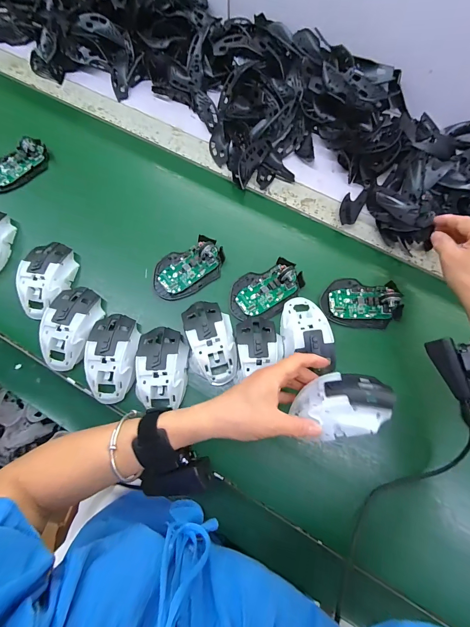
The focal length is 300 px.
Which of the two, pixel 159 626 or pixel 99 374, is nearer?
pixel 159 626

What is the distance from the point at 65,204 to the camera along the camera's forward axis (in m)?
0.507

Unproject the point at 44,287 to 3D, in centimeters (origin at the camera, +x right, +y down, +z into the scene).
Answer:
(-26.9, -3.6, 42.3)

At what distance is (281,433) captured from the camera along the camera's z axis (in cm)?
28.2

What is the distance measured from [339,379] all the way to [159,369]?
0.217 meters

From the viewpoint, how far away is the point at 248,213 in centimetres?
50.4

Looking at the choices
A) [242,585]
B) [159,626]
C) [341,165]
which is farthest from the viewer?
[341,165]

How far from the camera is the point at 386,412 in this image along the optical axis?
11.35 inches

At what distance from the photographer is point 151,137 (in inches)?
21.71

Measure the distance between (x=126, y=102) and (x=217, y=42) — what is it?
0.204 m

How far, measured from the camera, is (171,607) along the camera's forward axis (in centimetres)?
21.7

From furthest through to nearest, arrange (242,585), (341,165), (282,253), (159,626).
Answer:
1. (341,165)
2. (282,253)
3. (242,585)
4. (159,626)

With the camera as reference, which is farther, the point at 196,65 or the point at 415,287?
the point at 196,65

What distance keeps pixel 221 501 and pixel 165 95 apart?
0.705m

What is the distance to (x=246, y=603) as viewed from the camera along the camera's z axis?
23.2 centimetres

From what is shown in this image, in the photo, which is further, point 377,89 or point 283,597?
point 377,89

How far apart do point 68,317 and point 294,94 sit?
525mm

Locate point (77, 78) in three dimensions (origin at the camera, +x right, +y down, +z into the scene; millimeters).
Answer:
(-316, -471, 600)

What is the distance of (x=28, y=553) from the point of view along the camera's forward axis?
22.7 centimetres

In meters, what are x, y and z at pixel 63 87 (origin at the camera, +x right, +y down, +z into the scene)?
(-0.342, -0.451, 0.597)

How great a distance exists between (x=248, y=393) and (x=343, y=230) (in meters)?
0.336

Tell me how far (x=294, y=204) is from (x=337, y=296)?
17.8 centimetres

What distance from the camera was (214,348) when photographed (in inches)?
15.46
